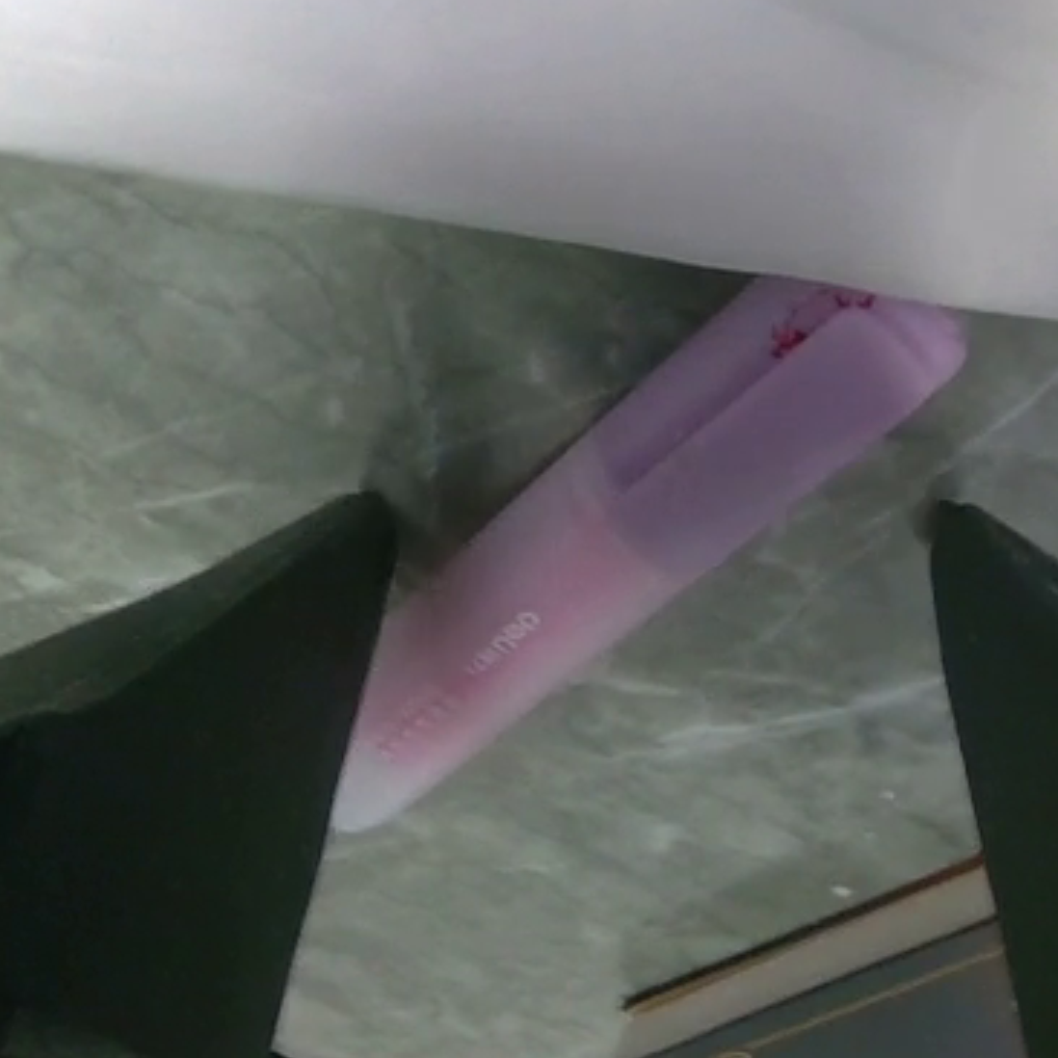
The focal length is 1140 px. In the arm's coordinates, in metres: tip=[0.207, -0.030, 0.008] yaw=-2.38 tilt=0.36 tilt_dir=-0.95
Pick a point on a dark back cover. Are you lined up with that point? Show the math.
Dark back cover: pixel (932, 1010)
Going straight down, the gripper lands at: (656, 523)
Error right in the picture ≈ 0.047 m
Error up in the picture ≈ -0.103 m
Picture right, in the arm's axes = (cos(yaw), sin(yaw)) = (cos(-2.38), sin(-2.38)) = (-0.724, -0.690)
Picture up, in the arm's axes = (-sin(yaw), cos(yaw)) = (0.690, -0.724)
Move = error right * picture right + error up * picture up = 0.047 * (-0.724, -0.690) + (-0.103) * (0.690, -0.724) = (-0.105, 0.042) m
Goal = tip + move = (0.207, -0.030) + (-0.105, 0.042) = (0.102, 0.012) m
Distance to move = sqrt((-0.105)^2 + 0.042^2) = 0.113 m
Lined up (within 0.02 m)? 0.113 >= 0.02, so no
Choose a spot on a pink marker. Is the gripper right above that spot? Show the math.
Pink marker: pixel (799, 380)
Going straight down, the gripper lands at: (656, 523)
Error right in the picture ≈ 0.016 m
Error up in the picture ≈ 0.029 m
Picture right, in the arm's axes = (cos(yaw), sin(yaw)) = (cos(-2.38), sin(-2.38)) = (-0.724, -0.690)
Picture up, in the arm's axes = (-sin(yaw), cos(yaw)) = (0.690, -0.724)
Move = error right * picture right + error up * picture up = 0.016 * (-0.724, -0.690) + 0.029 * (0.690, -0.724) = (0.008, -0.032) m
Goal = tip + move = (0.207, -0.030) + (0.008, -0.032) = (0.215, -0.062) m
Distance to move = sqrt(0.008^2 + (-0.032)^2) = 0.033 m
Lined up (within 0.02 m)? 0.033 >= 0.02, so no
